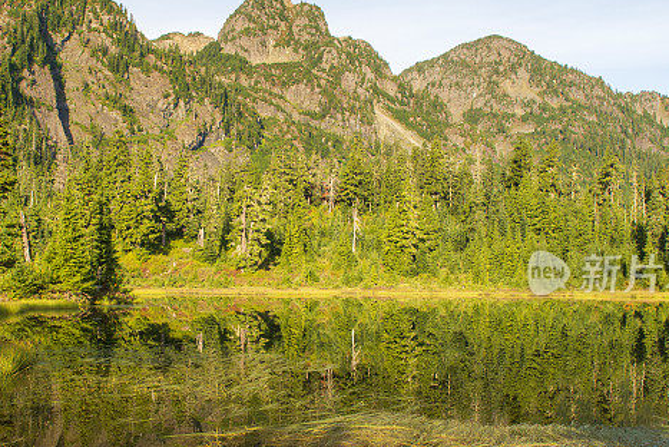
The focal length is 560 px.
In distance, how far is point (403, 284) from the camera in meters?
66.6

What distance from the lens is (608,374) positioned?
2032cm

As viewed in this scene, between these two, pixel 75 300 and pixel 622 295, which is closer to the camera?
pixel 75 300

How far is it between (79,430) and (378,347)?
52.9ft

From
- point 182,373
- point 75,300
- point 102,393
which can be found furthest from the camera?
point 75,300

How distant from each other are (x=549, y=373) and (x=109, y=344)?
60.3 feet

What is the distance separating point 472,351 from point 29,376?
58.2ft

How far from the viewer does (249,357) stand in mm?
21647

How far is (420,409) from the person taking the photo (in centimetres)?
1423

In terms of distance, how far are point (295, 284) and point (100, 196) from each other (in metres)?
27.2

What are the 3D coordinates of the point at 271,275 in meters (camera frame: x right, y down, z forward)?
(-7.87, 6.54, 67.86)

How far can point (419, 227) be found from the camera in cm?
7249

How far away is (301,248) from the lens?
2766 inches

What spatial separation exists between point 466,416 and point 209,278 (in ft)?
182

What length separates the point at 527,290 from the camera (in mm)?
67502

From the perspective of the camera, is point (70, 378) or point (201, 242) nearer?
point (70, 378)

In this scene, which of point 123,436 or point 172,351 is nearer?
point 123,436

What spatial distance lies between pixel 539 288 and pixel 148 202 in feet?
167

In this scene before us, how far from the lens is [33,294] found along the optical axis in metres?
47.4

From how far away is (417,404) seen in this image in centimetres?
1470

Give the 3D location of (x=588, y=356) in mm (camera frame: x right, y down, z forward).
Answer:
(10606, 5705, 24640)

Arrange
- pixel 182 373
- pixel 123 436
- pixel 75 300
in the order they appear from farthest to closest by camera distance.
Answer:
1. pixel 75 300
2. pixel 182 373
3. pixel 123 436

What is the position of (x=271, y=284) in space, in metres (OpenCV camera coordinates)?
(-7.65, 7.38, 65.91)
